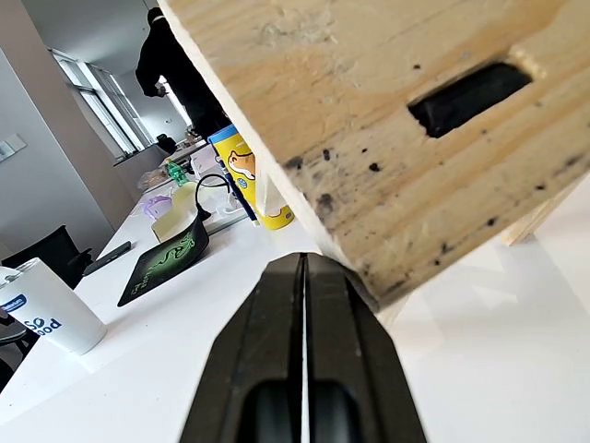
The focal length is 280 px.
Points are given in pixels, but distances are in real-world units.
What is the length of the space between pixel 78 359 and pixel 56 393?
6.5 cm

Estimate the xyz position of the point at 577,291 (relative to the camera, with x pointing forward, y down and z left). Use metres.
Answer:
(0.226, 0.040, -0.226)

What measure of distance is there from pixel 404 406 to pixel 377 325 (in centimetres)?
1.7

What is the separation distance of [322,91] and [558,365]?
0.788ft

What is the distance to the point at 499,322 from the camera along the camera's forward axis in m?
0.23

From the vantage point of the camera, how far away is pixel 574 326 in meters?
0.21

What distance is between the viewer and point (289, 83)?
0.279 feet

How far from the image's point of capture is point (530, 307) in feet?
0.76

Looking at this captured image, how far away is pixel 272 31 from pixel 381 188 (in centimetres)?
6.0

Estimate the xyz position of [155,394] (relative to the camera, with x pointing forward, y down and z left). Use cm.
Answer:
(33.6, 18.3, 17.5)

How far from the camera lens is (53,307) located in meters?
0.45

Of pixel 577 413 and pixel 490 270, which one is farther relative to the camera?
pixel 490 270

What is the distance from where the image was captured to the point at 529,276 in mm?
255

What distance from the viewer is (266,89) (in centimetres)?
8.5

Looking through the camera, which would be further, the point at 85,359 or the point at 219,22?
the point at 85,359

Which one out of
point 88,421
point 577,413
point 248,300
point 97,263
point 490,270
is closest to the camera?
point 248,300

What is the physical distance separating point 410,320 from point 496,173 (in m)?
0.21

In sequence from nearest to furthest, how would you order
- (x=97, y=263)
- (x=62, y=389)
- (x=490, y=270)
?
1. (x=490, y=270)
2. (x=62, y=389)
3. (x=97, y=263)

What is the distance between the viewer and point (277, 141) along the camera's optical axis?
8.2cm

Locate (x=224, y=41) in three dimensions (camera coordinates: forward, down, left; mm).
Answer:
(87, -62, 24)

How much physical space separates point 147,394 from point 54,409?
0.18 meters

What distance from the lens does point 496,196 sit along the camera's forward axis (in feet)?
0.27

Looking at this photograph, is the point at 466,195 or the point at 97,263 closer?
the point at 466,195
